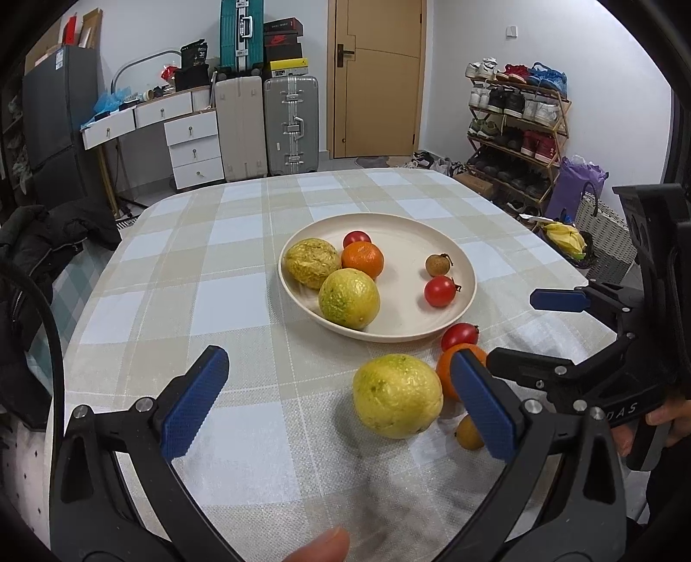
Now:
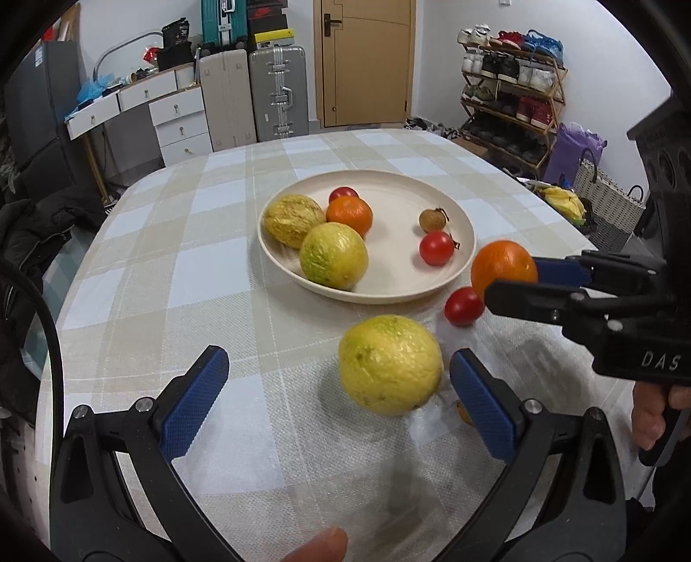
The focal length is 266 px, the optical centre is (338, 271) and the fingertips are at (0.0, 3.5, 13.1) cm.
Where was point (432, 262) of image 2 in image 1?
[435, 304]
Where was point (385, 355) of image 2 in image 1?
[395, 388]
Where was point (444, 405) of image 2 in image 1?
[442, 432]
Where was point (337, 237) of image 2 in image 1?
[354, 283]
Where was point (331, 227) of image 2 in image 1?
[349, 273]
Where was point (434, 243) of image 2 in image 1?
[438, 287]
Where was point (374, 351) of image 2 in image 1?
[386, 384]
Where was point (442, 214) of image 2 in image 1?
[446, 259]
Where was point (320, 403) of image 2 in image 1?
[334, 428]
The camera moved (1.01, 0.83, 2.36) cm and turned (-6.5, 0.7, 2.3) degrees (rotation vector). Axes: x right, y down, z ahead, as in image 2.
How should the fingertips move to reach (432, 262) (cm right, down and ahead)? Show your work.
Same point in image 1: (435, 304)
Lens distortion: small
Without the rotation = (435, 304) rotated by (6.5, -0.7, -2.3) degrees = (431, 270)
Parallax in y = 270 - 262 = 8 px, too small to triangulate
Depth ≈ 21.2 cm
Right of the camera ≈ 7.8 cm
Down from the camera ≈ -0.8 cm
Offset = (right, down, depth) - fingertips = (7.8, -0.8, 21.2) - (0.0, 3.5, 13.1) = (7.8, -4.3, 8.1) cm
Would closing now pinch that exact spot? no
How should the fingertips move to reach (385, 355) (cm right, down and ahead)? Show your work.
Same point in image 1: (395, 388)
Lens distortion: small
Without the rotation = (395, 388) rotated by (6.5, -0.7, -2.3) degrees = (393, 351)
Parallax in x = 393 - 385 = 8 px, too small to triangulate
Depth ≈ 11.6 cm
Right of the camera = (x - centre x) × depth / focal length = (385 - 338) × 11.6 / 266 = 2.0 cm
Down from the camera = (y - centre y) × depth / focal length = (355 - 271) × 11.6 / 266 = 3.7 cm
Offset = (right, down, depth) - fingertips = (2.0, 3.7, 11.6) - (0.0, 3.5, 13.1) = (2.0, 0.2, -1.5) cm
Would closing now pinch that exact spot? maybe
